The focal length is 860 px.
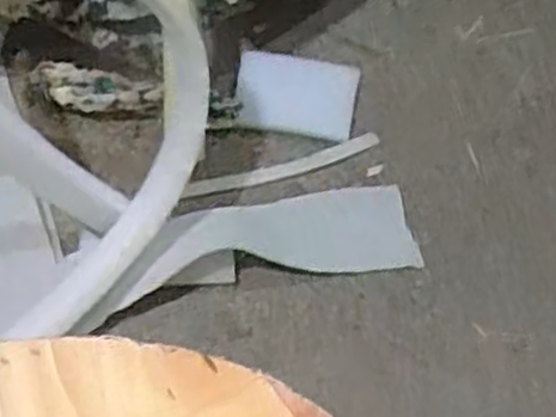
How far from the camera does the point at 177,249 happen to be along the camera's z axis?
55.5 centimetres

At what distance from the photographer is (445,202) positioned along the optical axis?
615 mm

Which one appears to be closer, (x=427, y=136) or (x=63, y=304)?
(x=63, y=304)

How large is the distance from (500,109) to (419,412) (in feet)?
0.853

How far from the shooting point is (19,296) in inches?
22.16

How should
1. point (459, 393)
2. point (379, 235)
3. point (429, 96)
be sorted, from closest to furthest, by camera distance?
point (459, 393), point (379, 235), point (429, 96)

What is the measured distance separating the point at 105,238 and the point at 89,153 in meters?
0.117

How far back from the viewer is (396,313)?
0.566 m

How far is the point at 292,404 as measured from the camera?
36.9 cm

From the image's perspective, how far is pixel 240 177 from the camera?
62.0 cm

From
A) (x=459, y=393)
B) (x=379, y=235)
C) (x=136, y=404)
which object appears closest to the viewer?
(x=136, y=404)

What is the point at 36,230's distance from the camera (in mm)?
588

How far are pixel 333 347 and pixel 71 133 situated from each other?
26.5 cm

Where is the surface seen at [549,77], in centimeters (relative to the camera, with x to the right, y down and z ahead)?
(21.7, -10.5, 68.4)

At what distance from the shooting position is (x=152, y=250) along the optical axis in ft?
1.806

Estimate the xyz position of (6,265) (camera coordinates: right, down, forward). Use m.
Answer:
(-0.184, 0.039, 0.580)

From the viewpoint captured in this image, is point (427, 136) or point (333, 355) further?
point (427, 136)

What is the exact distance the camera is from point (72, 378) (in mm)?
378

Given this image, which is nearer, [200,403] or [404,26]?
[200,403]

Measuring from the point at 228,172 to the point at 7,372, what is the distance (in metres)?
0.282

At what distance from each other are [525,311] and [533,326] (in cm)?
1.2

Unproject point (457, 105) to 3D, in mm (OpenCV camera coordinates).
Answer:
(139, -80, 663)

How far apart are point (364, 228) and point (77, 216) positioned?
19.9 centimetres
